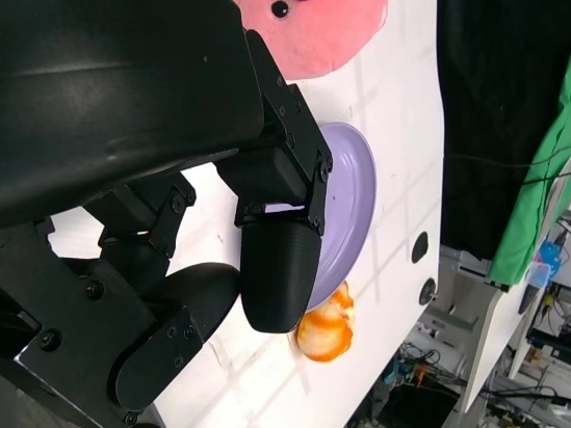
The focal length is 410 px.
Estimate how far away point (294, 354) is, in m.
0.503
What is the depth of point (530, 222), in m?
0.908
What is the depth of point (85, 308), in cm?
8.7
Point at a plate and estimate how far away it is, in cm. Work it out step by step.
Pixel: (345, 219)
Edge pixels: (339, 284), (351, 124)
Size in the image = sqrt((351 - 339)**2 + (284 - 124)**2) = 160 px
True size ~ 17.7 cm
Depth = focal length * true size / size in the image = 410 * 17.7 / 160 = 45.4 cm
